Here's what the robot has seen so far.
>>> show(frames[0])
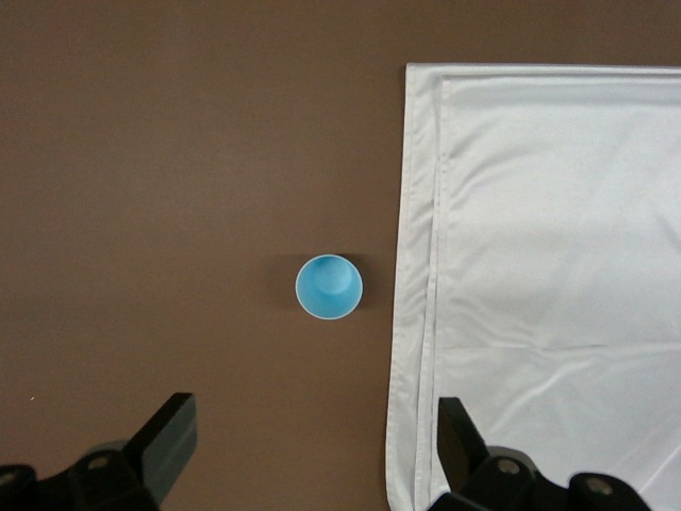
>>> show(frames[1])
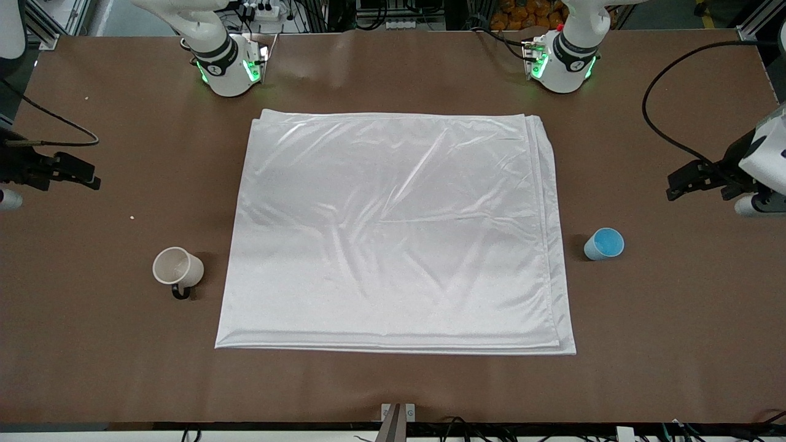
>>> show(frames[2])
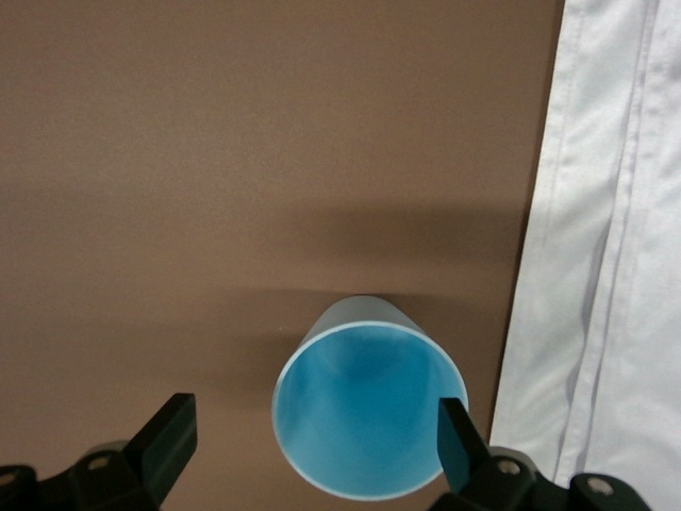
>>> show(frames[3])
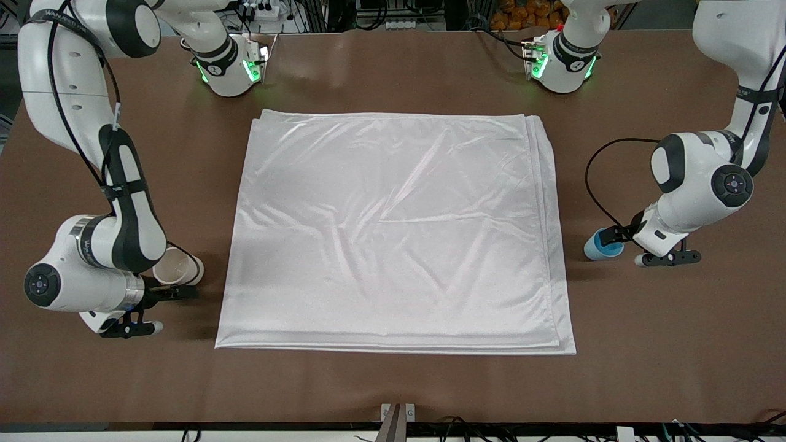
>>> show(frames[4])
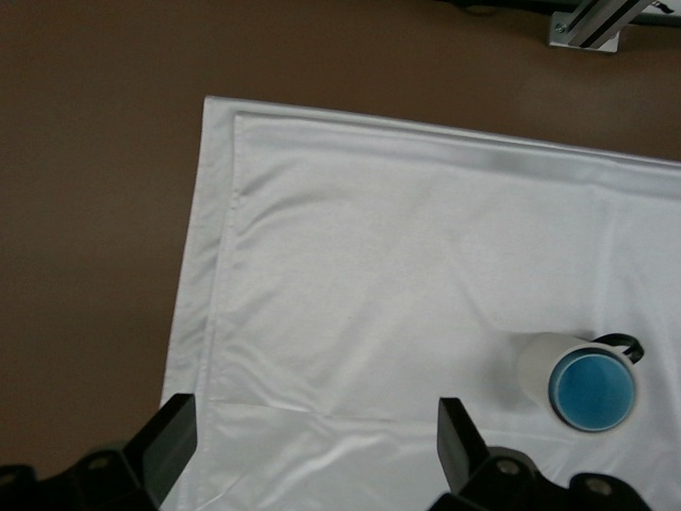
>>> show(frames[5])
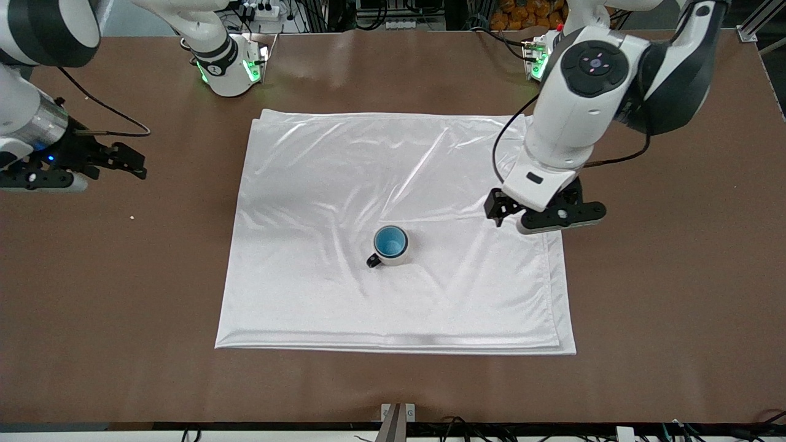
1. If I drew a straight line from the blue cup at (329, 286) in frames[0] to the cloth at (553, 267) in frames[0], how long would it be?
I'd say 300 mm.
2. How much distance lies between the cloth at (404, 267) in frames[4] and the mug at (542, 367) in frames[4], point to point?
Roughly 182 mm in a straight line.
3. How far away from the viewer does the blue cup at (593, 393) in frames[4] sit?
Looks like 412 mm.
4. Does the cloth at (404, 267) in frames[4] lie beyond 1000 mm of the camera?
No
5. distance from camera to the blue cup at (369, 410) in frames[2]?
Approximately 222 mm.
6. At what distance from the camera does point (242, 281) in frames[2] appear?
Close to 237 mm.
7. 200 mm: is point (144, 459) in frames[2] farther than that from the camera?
No
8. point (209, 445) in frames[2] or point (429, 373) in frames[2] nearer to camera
Point (429, 373) in frames[2] is closer to the camera.
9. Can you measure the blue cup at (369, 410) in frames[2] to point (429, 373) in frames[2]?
41 mm or so.
